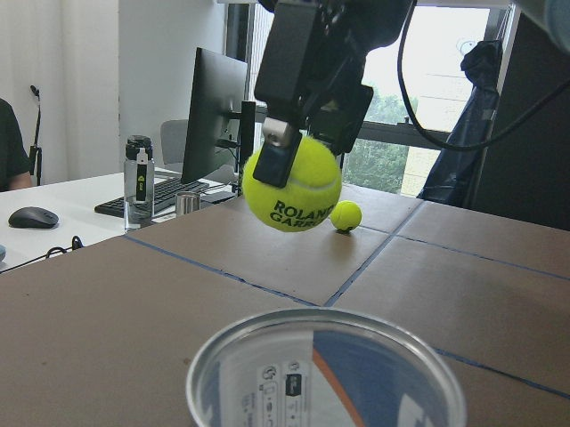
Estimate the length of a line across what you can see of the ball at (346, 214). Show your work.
Actual size ≈ 6.6 cm
Endpoints: (335, 226), (357, 204)
Size in pixels = sqrt((357 - 335)^2 + (226 - 204)^2) = 31 px
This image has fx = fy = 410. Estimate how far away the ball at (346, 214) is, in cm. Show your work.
Distance from the camera = focal length * actual size / size in pixels = 410 * 6.6 / 31 = 87.3 cm
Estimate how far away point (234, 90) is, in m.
1.214
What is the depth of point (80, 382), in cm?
39.3
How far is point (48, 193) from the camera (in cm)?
124.4
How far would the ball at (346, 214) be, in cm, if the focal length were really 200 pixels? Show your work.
Distance from the camera = focal length * actual size / size in pixels = 200 * 6.6 / 31 = 42.6 cm
